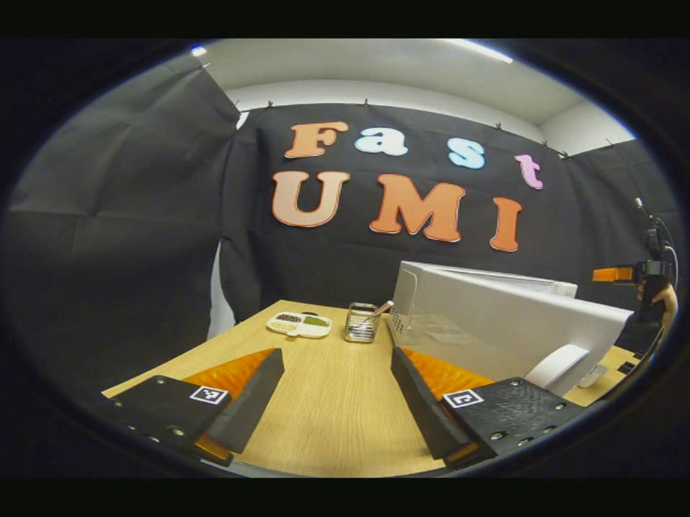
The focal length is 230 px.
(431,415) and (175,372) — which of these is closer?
(431,415)

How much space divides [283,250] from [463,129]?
115.0cm

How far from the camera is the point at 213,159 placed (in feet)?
3.031

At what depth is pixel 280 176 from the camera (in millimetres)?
979

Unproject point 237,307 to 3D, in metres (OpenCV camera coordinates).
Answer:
(-0.547, 0.285, 1.058)

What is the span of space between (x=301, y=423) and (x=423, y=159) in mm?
1086

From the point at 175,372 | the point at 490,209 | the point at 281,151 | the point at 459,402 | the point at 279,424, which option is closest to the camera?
the point at 459,402

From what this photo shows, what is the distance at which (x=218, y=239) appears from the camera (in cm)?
103.8

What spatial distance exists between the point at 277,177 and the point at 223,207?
13.25 inches

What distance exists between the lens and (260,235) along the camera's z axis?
985 millimetres

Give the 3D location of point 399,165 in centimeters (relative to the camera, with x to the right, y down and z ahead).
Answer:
(23.9, -45.8, 90.7)

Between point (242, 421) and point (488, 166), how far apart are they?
1.222 meters

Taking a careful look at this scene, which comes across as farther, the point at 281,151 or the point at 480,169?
the point at 281,151

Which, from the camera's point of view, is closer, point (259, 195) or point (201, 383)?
point (201, 383)

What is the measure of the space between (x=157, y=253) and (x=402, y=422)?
93.8 centimetres

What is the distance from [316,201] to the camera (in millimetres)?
935

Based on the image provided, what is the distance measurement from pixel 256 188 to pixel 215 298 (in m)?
0.673

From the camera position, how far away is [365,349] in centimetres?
50.3

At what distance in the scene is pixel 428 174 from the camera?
2.889ft

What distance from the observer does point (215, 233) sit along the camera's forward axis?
101.0 centimetres

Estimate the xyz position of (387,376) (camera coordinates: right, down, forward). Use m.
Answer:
(0.081, 0.250, 0.373)

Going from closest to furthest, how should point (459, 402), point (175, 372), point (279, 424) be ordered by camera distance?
point (459, 402) < point (279, 424) < point (175, 372)

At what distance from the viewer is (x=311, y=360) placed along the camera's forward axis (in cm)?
41.0
